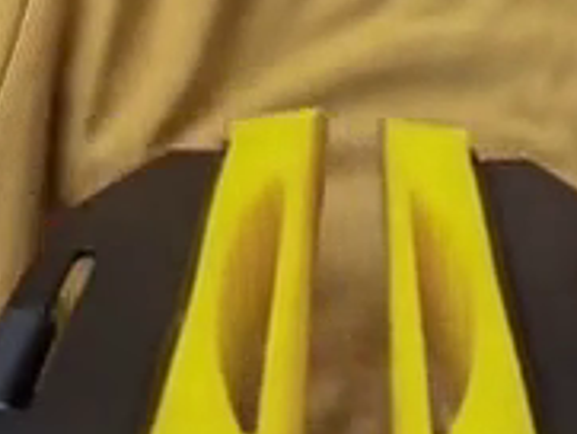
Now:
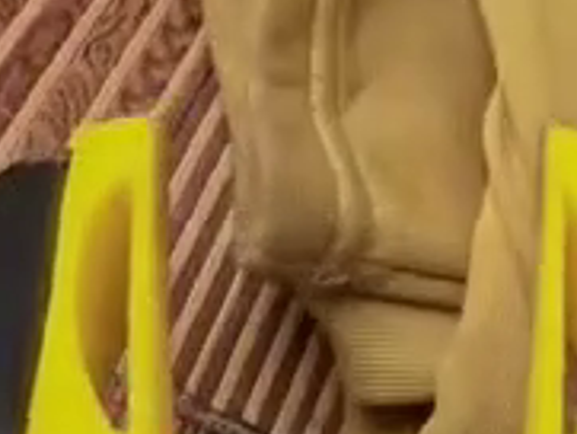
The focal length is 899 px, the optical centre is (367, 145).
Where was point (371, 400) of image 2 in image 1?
moved
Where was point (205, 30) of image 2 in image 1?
out of view
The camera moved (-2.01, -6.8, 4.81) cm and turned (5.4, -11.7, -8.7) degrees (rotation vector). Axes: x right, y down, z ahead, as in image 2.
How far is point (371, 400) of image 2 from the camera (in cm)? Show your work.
Same point in image 1: it moved, so can't triangulate
Estimated depth: about 19.6 cm
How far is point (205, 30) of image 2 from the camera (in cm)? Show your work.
Same point in image 1: out of view, so can't triangulate
Estimated depth: about 22.1 cm
